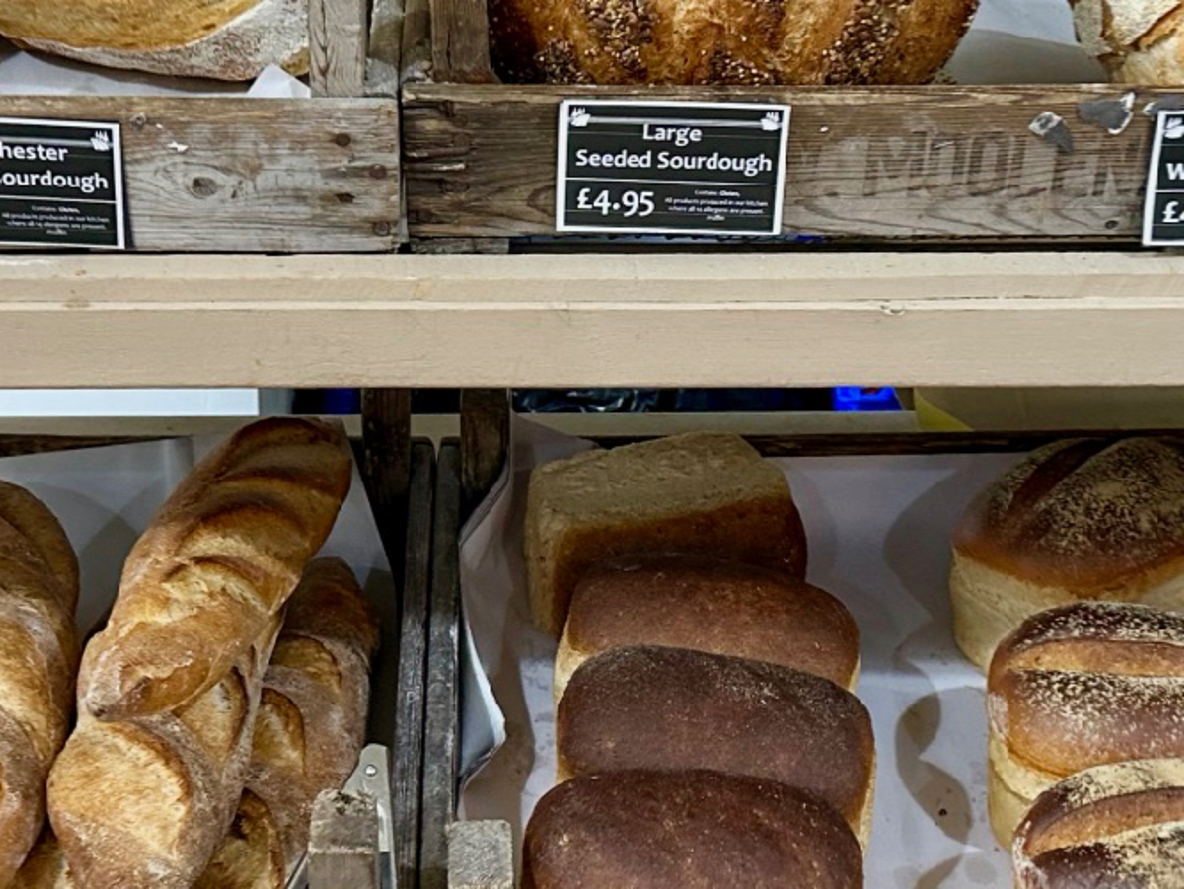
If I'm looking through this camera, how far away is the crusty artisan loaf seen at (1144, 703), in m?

Somewhere near 1.079 m.

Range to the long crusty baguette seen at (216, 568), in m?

The long crusty baguette seen at (216, 568) sits about 1.083 m away.

